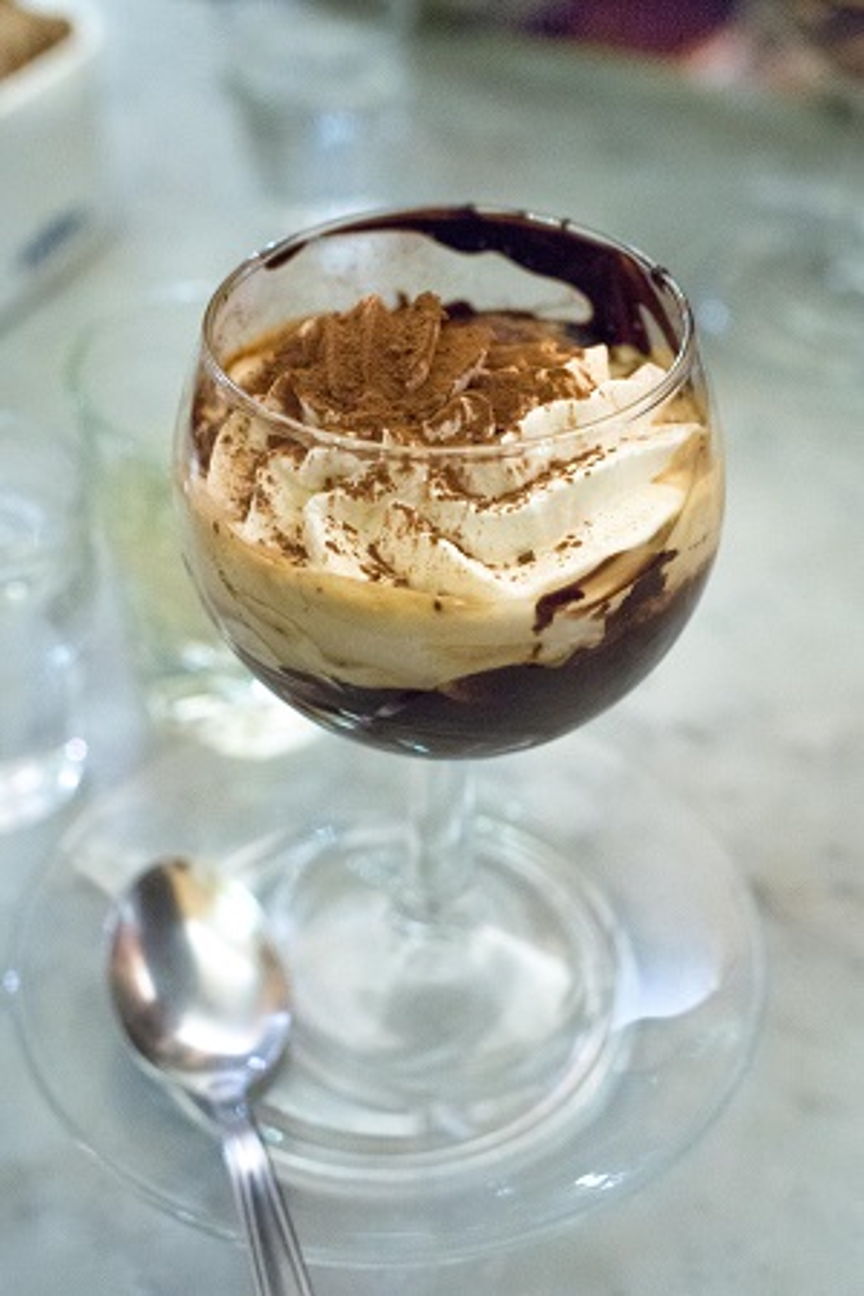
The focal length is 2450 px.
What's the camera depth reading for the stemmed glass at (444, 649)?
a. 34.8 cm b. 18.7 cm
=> a. 34.8 cm
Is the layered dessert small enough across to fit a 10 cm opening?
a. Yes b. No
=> a. Yes
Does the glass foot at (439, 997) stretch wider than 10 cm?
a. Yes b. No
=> b. No
